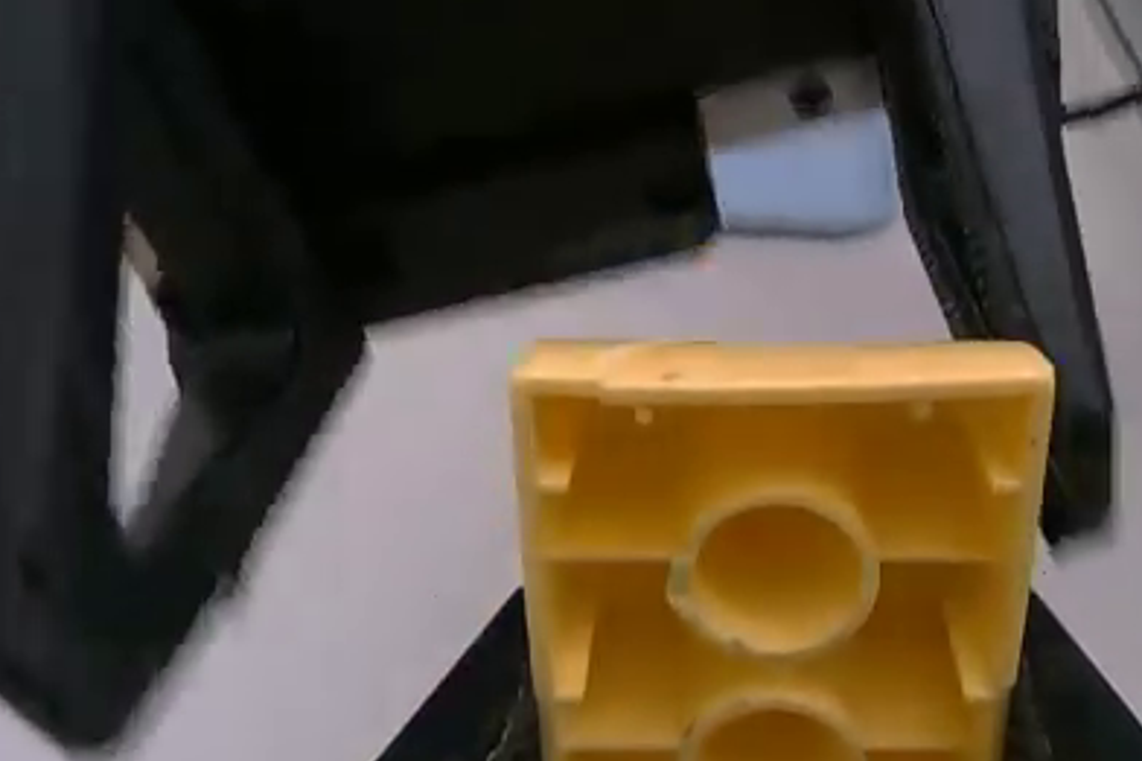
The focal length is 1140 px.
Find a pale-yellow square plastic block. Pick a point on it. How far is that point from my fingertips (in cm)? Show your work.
Where the fingertips would meet: at (747, 648), depth ~ 9.5 cm
Pale-yellow square plastic block: at (779, 537), depth ~ 7.3 cm
Forward = object depth - fingertip depth = 7.3 - 9.5 = -2.2 cm
Right of the fingertips ~ 0.2 cm
Down from the fingertips ~ -1.5 cm
Straight-line distance = sqrt(forward**2 + right**2 + down**2) = sqrt((-2.2)**2 + 0.2**2 + (-1.5)**2) = 2.7 cm
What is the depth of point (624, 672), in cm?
7.4
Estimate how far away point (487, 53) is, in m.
0.133
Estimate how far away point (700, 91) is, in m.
0.140
